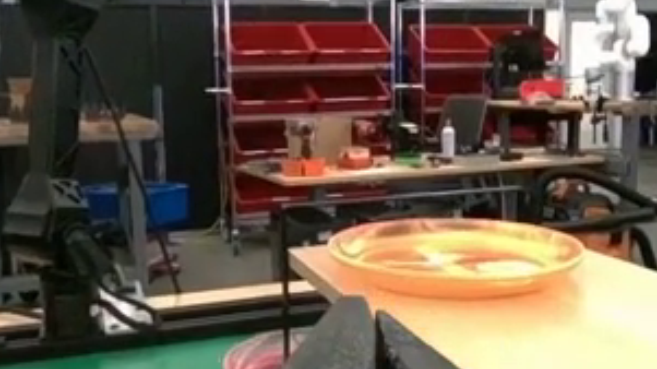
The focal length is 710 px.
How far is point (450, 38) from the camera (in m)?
4.519
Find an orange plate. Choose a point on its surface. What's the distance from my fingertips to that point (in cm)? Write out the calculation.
Where the fingertips would meet: pixel (361, 320), depth ≈ 10.9 cm
Orange plate: pixel (516, 252), depth ≈ 44.2 cm
Ahead = object depth − fingertip depth = 44.2 − 10.9 = 33.3 cm
Right of the fingertips ≈ 12.9 cm
Down from the fingertips ≈ 1.4 cm
Distance = √(ahead² + right² + down²) = √(33.3² + 12.9² + 1.4²) = 35.7 cm
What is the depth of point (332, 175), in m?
3.100
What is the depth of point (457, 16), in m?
4.823
